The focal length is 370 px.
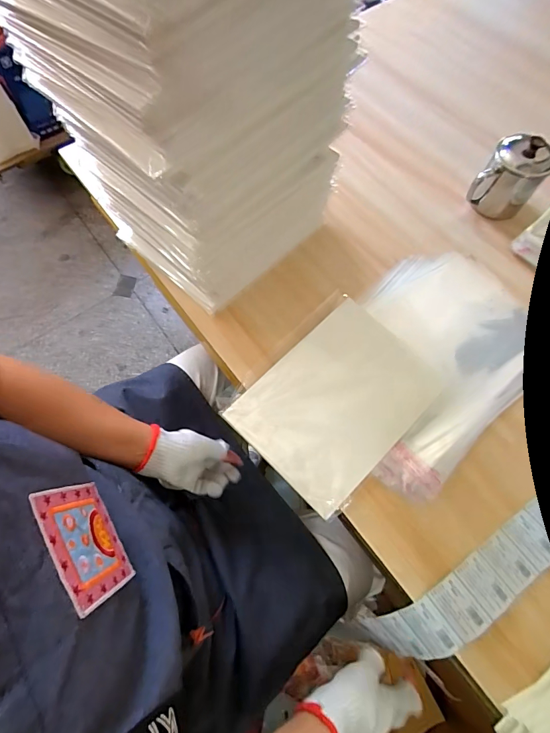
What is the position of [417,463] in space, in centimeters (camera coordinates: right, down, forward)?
(18.2, 12.5, 48.6)

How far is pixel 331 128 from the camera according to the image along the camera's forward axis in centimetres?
47.6

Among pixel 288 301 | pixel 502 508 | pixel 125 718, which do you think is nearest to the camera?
pixel 125 718

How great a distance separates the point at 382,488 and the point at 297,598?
0.576 feet

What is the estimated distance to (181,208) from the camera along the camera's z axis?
14.67 inches

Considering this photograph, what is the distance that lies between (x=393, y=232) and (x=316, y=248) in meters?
0.136

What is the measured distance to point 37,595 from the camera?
19.9cm

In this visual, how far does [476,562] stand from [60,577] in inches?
17.38

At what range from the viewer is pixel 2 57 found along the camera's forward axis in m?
1.234

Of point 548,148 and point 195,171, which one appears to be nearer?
point 195,171

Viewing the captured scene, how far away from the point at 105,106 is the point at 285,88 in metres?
0.166

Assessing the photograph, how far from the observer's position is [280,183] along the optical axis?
0.477 metres

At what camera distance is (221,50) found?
299 millimetres

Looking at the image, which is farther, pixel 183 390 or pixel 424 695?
pixel 424 695

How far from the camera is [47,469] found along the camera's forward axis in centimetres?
25.4

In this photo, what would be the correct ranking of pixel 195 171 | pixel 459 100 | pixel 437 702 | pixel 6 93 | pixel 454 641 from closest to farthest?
pixel 195 171, pixel 454 641, pixel 459 100, pixel 437 702, pixel 6 93

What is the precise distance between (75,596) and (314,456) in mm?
323

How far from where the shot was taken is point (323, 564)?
50.4 cm

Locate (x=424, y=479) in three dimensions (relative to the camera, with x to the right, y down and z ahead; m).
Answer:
(0.188, 0.143, 0.480)

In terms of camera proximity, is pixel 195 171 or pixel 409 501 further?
pixel 409 501

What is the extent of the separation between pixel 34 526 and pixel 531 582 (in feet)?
1.692

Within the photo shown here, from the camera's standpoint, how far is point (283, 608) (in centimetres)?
45.6

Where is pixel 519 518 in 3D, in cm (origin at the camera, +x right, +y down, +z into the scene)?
(29.8, 18.7, 46.8)
